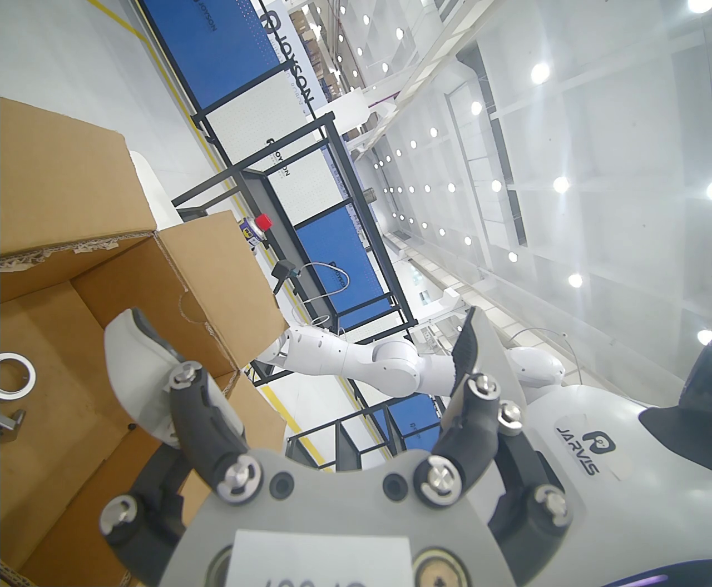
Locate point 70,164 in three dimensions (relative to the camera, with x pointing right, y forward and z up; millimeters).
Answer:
(-248, 224, 123)

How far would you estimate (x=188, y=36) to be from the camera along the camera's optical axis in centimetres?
233.0

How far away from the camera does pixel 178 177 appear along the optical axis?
1944mm

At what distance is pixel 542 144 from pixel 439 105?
7.086ft

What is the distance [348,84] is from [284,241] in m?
5.643

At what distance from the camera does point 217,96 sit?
2563 mm

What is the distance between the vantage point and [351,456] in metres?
1.684

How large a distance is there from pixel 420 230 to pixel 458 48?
372.4 centimetres

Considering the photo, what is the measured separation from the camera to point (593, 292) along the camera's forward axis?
13.719 ft

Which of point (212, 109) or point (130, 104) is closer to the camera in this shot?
point (130, 104)

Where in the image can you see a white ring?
(15, 376)

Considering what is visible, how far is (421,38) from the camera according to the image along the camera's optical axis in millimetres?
4068

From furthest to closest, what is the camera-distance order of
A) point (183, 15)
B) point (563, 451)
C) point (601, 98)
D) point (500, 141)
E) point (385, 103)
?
point (385, 103), point (500, 141), point (601, 98), point (183, 15), point (563, 451)

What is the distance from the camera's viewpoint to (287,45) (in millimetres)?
2613

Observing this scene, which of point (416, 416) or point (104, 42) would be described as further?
point (416, 416)

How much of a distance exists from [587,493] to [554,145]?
518.8 cm

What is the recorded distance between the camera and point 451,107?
16.048 ft

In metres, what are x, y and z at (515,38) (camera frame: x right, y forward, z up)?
(2.511, 3.454, 3.722)
